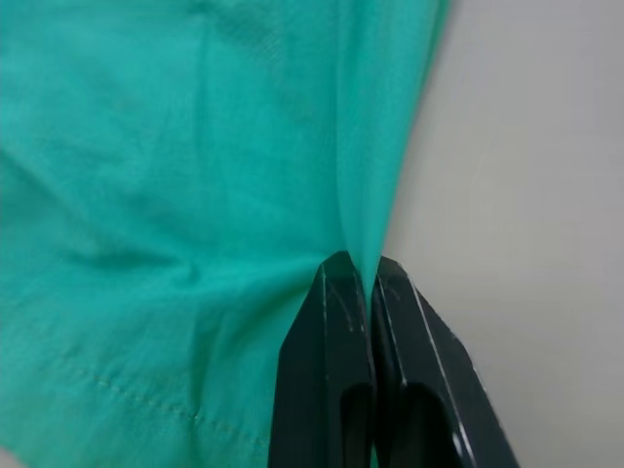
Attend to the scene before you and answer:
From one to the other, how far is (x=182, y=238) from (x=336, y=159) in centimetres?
4.4

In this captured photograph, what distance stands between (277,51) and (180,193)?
45 millimetres

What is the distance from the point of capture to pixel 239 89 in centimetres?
10.3

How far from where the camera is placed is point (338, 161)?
9.3 centimetres

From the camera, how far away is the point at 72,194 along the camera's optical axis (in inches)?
4.06

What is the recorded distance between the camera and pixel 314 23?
97 mm

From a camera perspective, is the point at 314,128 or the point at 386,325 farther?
the point at 314,128

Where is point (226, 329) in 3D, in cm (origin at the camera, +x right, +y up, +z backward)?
(-2.1, -2.3, -9.4)

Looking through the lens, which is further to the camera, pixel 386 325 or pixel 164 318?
pixel 164 318

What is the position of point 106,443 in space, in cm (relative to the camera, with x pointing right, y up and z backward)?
(-4.8, -4.9, -8.8)

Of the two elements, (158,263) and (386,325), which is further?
(158,263)

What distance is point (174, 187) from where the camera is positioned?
100 millimetres

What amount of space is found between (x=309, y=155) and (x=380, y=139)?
0.066 ft

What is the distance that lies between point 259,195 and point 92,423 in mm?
67

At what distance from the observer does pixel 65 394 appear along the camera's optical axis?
3.58 inches

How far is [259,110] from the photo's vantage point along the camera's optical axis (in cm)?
10.2

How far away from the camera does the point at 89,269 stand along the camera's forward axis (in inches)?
3.99

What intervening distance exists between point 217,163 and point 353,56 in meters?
0.043

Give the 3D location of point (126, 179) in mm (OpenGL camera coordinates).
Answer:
(-49, 14, -101)

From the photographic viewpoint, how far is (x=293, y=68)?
0.325ft

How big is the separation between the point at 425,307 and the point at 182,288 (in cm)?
5.8
